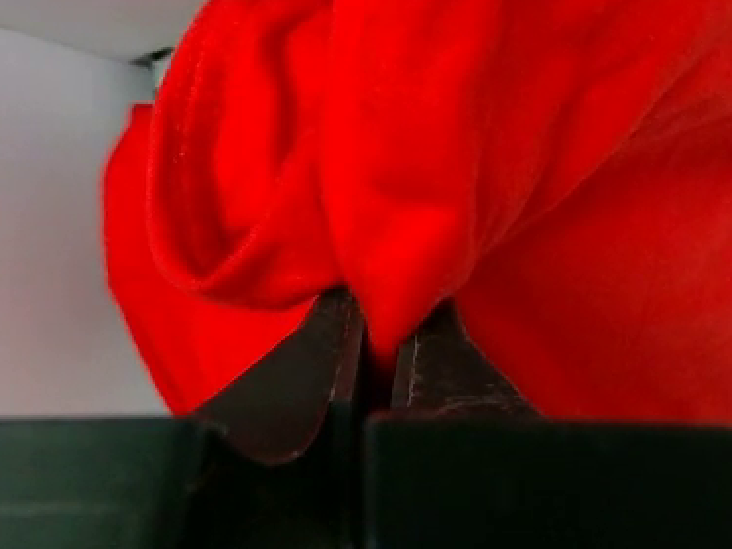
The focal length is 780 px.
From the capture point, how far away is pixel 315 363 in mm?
99

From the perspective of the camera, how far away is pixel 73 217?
0.517 meters

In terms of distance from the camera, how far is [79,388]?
0.506 meters

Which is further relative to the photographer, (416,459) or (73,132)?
(73,132)

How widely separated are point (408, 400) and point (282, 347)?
0.025 m

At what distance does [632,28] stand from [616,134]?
21 mm

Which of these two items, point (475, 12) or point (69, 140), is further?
point (69, 140)

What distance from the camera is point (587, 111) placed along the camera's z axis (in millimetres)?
143

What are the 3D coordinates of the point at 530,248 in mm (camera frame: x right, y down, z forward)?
(35, -5, 161)

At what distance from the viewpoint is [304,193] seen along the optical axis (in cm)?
12.8

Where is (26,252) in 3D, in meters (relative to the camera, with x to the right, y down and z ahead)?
(-0.205, -0.014, 0.484)

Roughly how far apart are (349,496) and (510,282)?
81mm

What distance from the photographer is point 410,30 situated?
0.121m

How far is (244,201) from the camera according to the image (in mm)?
145

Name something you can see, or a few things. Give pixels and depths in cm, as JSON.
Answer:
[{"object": "red t-shirt", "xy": [597, 97], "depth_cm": 14.3}]

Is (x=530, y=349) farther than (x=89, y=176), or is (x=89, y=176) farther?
(x=89, y=176)

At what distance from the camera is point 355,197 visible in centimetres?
11.8

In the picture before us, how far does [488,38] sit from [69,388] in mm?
439
